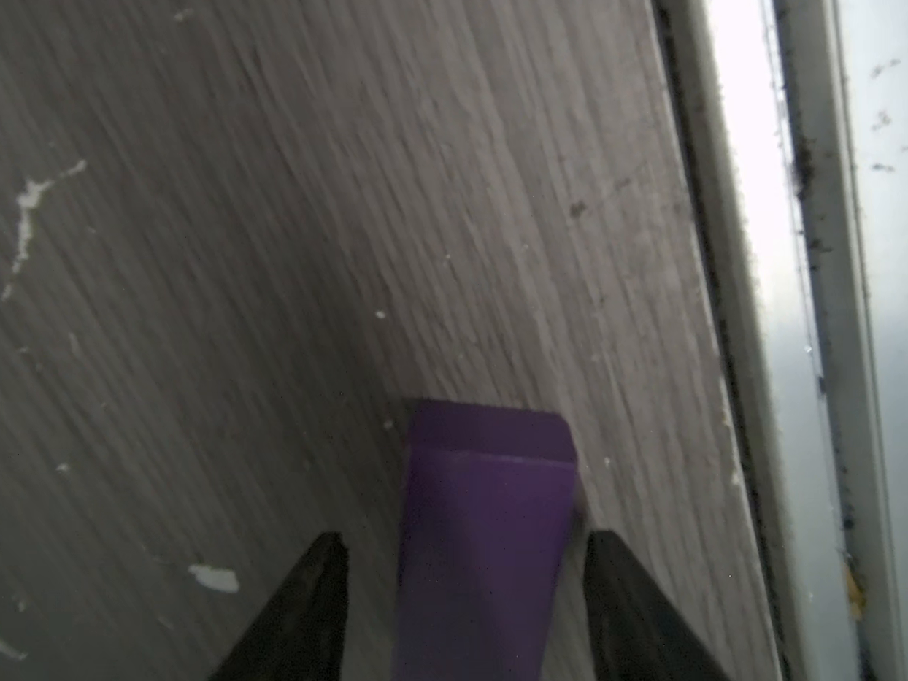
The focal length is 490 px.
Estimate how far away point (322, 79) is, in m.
0.080
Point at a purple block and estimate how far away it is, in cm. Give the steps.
Location: (492, 462)
Opposite edges: (399, 554), (558, 571)
Size in the image = √((558 − 399)² + (571 − 554)²) = 160 px
Physical size ≈ 2.9 cm
Distance = focal length × physical size ÷ size in the image = 490 × 2.9 ÷ 160 = 8.9 cm
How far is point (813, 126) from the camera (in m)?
0.081
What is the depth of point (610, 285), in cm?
8.9
